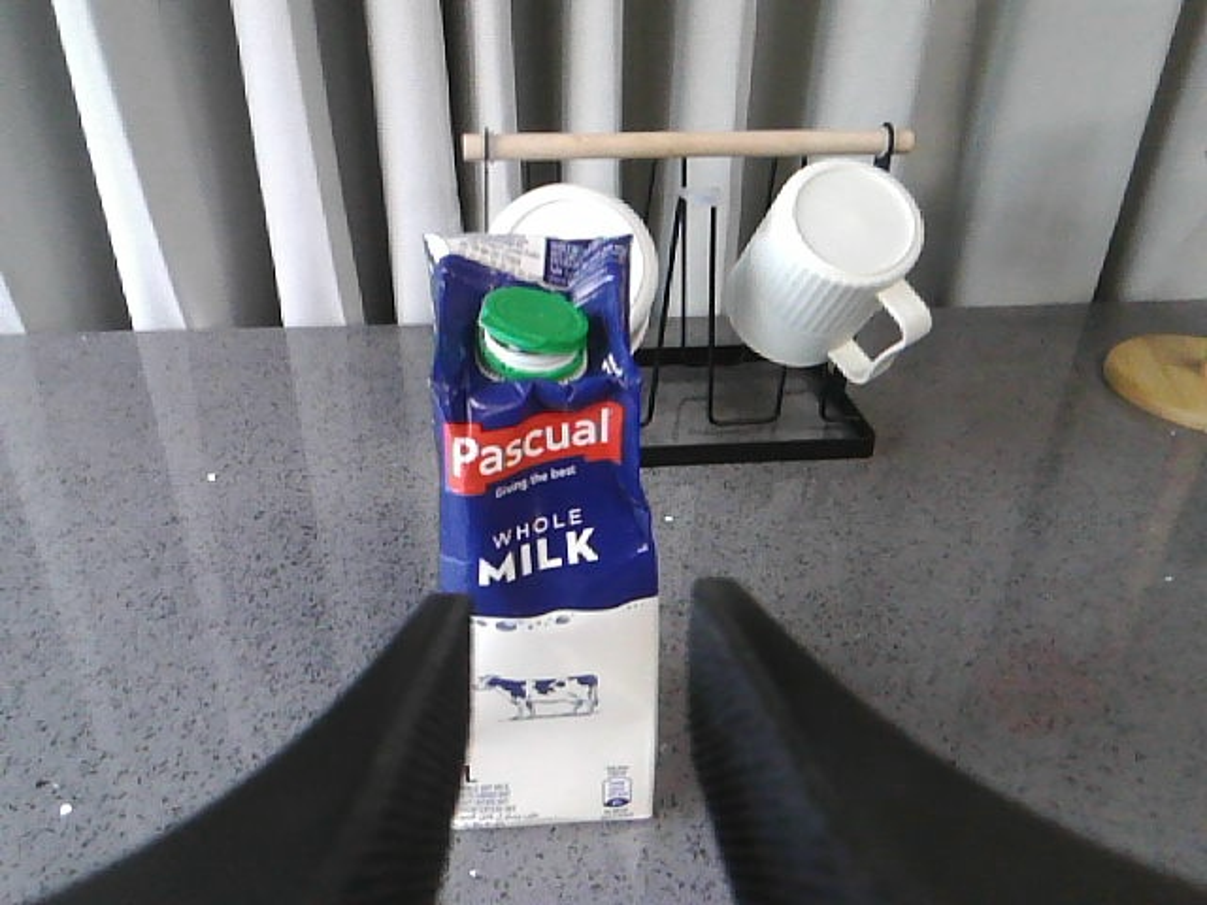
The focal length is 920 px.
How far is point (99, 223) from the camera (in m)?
0.66
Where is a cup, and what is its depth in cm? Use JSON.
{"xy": [826, 259], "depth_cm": 44.9}
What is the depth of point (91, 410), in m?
0.58
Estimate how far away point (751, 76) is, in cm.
64.2
